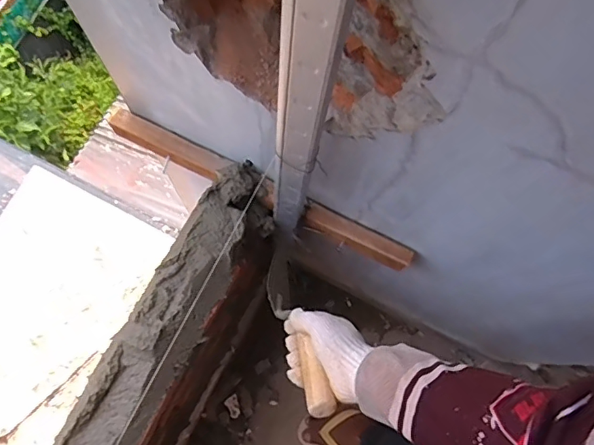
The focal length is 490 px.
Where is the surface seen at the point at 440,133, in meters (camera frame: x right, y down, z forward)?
(0.121, -0.075, 0.429)

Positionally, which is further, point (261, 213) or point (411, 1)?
point (261, 213)

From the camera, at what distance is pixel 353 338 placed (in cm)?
57.8

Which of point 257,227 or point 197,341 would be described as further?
point 257,227

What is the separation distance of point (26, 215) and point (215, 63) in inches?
88.88

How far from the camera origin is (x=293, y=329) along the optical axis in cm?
65.0

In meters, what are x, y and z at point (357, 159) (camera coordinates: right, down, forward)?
(0.066, -0.070, 0.551)

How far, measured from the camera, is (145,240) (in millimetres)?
2242

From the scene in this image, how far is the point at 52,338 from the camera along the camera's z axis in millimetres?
2199

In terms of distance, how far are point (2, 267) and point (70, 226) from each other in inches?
16.24

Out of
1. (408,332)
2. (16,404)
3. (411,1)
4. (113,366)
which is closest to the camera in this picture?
(411,1)

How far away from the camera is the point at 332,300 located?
4.458ft

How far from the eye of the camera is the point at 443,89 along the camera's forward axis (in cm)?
37.2

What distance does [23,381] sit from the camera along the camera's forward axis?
2164 mm

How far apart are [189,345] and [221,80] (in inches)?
14.50

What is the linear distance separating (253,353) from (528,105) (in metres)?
1.076

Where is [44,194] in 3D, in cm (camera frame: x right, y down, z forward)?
(-126.9, -14.3, 238.3)

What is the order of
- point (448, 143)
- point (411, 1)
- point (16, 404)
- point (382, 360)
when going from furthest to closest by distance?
point (16, 404) > point (382, 360) > point (448, 143) > point (411, 1)

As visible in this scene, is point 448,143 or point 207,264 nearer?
point 448,143

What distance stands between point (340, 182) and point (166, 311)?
29.5 centimetres

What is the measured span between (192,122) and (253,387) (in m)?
0.819

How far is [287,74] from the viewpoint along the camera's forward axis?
0.353m

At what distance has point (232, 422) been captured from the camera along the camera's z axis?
125.5 centimetres
